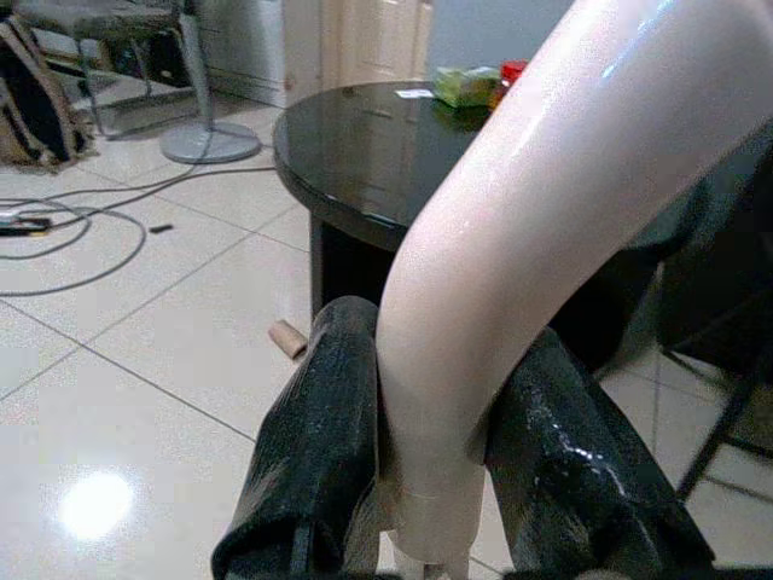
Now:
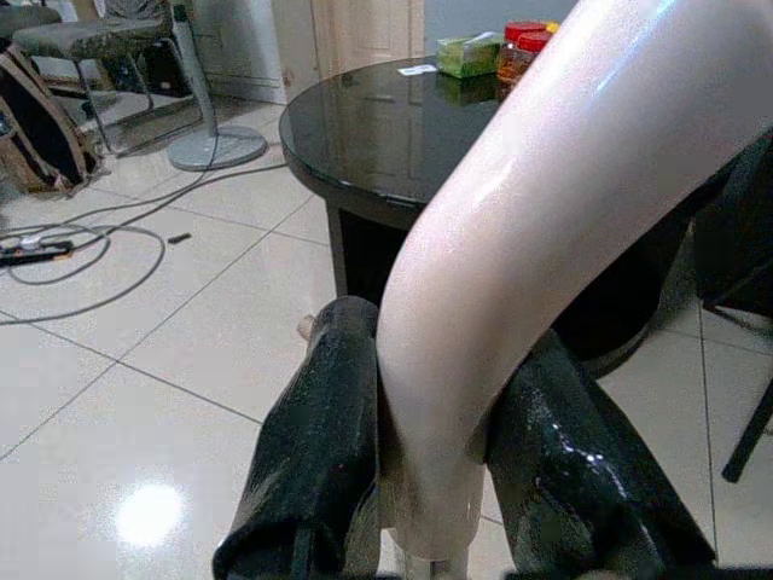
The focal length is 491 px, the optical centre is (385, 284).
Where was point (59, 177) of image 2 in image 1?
[46, 152]
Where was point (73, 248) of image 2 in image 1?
[51, 226]
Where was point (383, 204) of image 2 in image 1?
[366, 222]
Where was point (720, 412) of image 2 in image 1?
[667, 455]
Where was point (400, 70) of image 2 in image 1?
[398, 92]
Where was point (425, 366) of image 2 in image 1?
moved
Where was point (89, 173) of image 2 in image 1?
[77, 152]
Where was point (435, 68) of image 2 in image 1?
[432, 94]
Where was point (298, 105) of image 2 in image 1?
[297, 112]
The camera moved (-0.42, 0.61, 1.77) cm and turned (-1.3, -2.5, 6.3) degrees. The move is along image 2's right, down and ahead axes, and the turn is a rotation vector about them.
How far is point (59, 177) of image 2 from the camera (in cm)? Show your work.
In image 1: (46, 152)
Lens distortion: small
Without the rotation = (46, 152) rotated by (1.3, 2.5, -6.3) degrees = (62, 180)
Shift in x = 62 − 59 = 3 px, too small to triangulate
Depth by eye ≈ 151.3 cm
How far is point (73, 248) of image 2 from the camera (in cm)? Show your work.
In image 1: (51, 226)
Lens distortion: small
Without the rotation = (51, 226) rotated by (1.3, 2.5, -6.3) degrees = (76, 251)
Shift in x = 76 − 73 = 3 px, too small to triangulate
Depth by eye ≈ 128.7 cm
